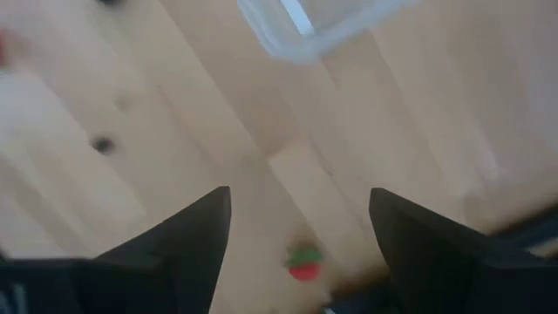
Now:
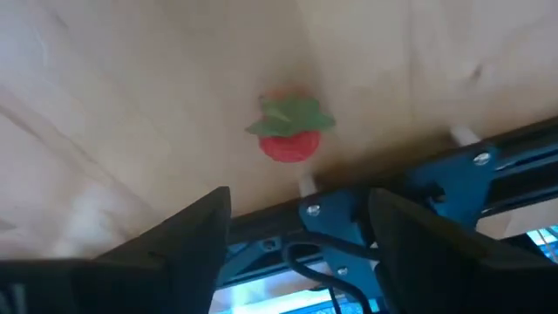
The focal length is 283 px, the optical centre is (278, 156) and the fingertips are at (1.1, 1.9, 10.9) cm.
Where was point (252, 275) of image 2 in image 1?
out of view
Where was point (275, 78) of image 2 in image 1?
[292, 238]
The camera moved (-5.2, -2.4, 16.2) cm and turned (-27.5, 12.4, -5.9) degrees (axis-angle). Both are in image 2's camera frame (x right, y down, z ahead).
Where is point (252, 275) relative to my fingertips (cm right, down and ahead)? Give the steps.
Same point in image 1: out of view, so can't triangulate
Depth by eye ≈ 22.7 cm
Right of the camera = (x - centre x) * depth / focal length = (252 - 278) * 22.7 / 283 = -2.1 cm
Down from the camera = (y - centre y) * depth / focal length = (275 - 156) * 22.7 / 283 = 9.5 cm
From the fingertips = (right, down, depth) - fingertips = (-2.1, 9.5, 22.7) - (1.1, 1.9, 10.9) = (-3.2, 7.6, 11.8) cm
Between the fingers? no
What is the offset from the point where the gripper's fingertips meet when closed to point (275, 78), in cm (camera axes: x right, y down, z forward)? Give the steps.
Same point in image 1: (292, 238)
Lens distortion: small
With the camera's turn undone = (292, 238) rotated by (27.5, -12.4, 5.9) degrees = (228, 97)
Shift in x = 228 - 275 = -47 px
Pixels from centre = 228 - 278 = -50 px
Depth = (focal length * move right - pixels from centre * move ahead) / shift = (283 * (-5.2) - (-50) * 16.2) / (-47) = (-1471.6 - (-810)) / (-47) = -661.6 / (-47) = 14.1 cm
Right of the camera = (x - centre x) * depth / focal length = (275 - 278) * 14.1 / 283 = -0.1 cm
Down from the camera = (y - centre y) * depth / focal length = (78 - 156) * 14.1 / 283 = -3.9 cm
From the fingertips = (right, down, depth) - fingertips = (-0.1, -3.9, 14.1) - (1.1, 1.9, 10.9) = (-1.2, -5.8, 3.2) cm
Between the fingers? no
